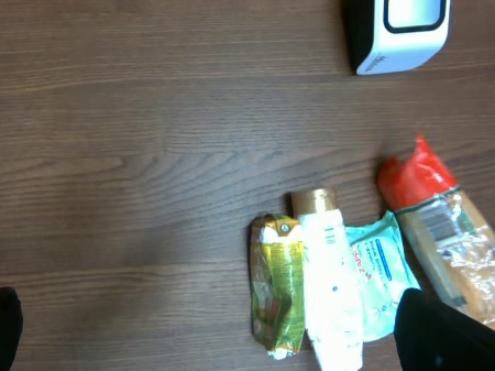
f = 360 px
Prompt: In a left-right mirrored copy of the photo, which side of the green packet seen at 275,236 is the barcode label seen at 435,214 on, right or left?
A: right
B: left
Response: B: left

Prompt: If a pan meant to centre the barcode label seen at 435,214 went the right way but far too far, which edge of the view would the barcode label seen at 435,214 drift toward, right or left?
A: right
B: left
Response: B: left

